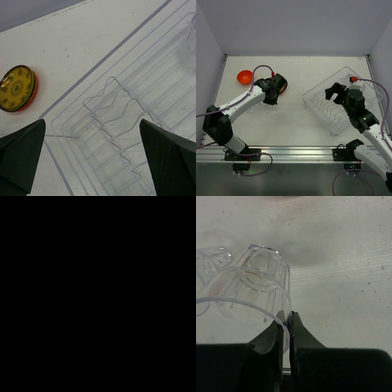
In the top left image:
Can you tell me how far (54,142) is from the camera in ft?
1.327

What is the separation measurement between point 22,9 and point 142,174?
2.234ft

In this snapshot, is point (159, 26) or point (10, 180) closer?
point (10, 180)

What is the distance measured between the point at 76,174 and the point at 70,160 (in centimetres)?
3.7

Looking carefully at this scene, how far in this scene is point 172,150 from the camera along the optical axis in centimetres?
8.8

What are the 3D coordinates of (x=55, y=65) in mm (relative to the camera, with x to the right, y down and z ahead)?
(-132, -101, 492)

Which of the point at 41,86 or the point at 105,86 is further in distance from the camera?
the point at 41,86

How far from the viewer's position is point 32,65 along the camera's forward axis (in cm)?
53.0

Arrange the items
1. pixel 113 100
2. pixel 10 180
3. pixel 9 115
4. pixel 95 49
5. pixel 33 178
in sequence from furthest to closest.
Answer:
pixel 9 115
pixel 95 49
pixel 113 100
pixel 33 178
pixel 10 180

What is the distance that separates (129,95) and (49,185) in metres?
0.284

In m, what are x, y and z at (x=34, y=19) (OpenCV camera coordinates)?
(-0.248, -0.307, 0.618)

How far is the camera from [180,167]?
3.15 inches

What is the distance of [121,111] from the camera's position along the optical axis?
36.8 cm

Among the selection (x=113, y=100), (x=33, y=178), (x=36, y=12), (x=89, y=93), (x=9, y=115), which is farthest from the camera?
(x=36, y=12)

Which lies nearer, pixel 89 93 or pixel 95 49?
pixel 89 93

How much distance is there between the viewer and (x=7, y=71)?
0.570 m

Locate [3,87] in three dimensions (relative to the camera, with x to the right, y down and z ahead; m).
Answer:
(-0.309, -0.034, 0.511)

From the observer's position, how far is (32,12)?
613 mm

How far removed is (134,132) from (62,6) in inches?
20.09

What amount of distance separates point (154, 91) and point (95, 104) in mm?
142

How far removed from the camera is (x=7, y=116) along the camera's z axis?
496 mm

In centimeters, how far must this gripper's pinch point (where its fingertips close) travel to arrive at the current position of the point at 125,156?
22.0

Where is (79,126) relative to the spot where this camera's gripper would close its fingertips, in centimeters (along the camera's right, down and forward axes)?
(-3.8, 4.9, 24.5)

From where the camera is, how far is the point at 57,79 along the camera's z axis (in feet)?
1.539

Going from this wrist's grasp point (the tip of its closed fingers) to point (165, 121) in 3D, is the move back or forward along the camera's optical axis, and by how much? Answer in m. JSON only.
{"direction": "forward", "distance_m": 0.179}

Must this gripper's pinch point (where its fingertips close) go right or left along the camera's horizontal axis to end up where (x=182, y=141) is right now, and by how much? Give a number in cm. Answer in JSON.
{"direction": "right", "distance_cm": 5.5}

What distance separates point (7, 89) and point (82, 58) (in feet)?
0.877
